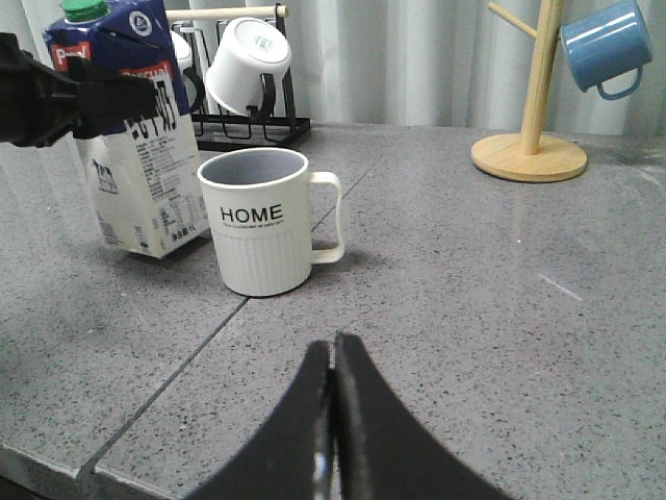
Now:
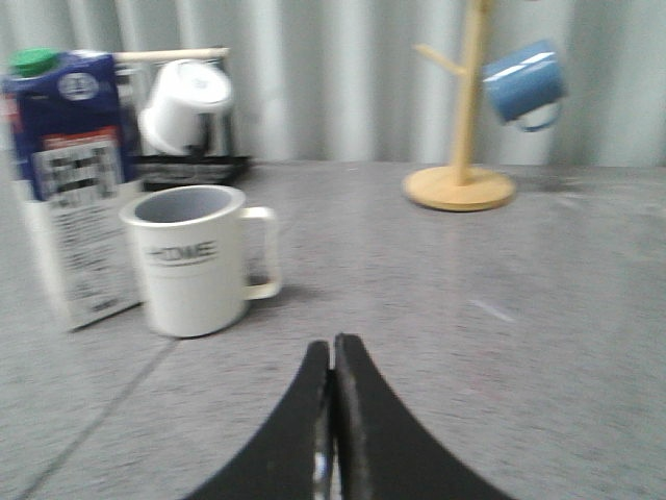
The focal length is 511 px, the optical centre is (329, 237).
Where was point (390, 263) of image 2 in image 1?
[456, 233]
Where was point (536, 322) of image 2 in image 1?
[613, 303]
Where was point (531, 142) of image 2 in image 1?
[608, 110]
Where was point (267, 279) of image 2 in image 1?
[332, 244]
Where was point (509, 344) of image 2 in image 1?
[584, 324]
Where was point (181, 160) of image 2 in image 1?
[242, 121]
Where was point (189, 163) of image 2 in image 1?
[250, 123]
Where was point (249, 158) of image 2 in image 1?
[308, 120]
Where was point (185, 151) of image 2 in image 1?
[246, 111]
